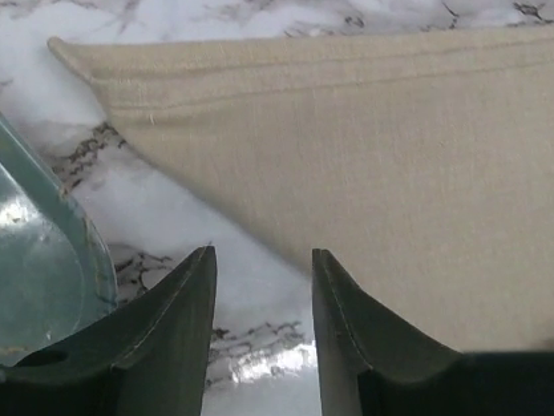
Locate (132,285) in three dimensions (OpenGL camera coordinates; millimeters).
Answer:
(-53, -28, -192)

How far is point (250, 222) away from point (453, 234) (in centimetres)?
9.2

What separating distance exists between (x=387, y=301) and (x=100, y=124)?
134 mm

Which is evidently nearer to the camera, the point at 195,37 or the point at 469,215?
the point at 195,37

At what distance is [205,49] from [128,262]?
0.08 metres

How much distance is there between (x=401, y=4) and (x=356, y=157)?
0.07 metres

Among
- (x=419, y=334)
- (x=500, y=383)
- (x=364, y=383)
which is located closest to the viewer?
(x=500, y=383)

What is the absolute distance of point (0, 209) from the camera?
174 mm

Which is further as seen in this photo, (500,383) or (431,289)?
(431,289)

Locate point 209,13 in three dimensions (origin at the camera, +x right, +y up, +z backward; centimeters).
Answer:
(-2.6, 7.3, -19.5)

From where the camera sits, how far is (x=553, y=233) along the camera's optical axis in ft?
0.80

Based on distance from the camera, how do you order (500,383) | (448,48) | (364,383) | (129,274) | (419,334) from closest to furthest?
(500,383)
(364,383)
(419,334)
(129,274)
(448,48)

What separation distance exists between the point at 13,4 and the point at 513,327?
244 mm

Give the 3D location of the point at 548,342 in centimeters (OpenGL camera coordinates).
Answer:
(12.9, -6.4, -24.6)

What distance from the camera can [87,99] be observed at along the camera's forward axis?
0.18 m

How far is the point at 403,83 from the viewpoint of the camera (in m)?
0.22

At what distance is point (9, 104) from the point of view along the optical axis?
17.8 centimetres

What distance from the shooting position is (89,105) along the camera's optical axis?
0.18 m

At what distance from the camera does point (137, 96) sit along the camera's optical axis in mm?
188

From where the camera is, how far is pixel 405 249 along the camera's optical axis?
221 millimetres

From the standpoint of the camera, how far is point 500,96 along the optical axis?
0.760 feet

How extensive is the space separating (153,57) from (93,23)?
0.02 meters

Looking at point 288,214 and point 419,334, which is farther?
point 288,214
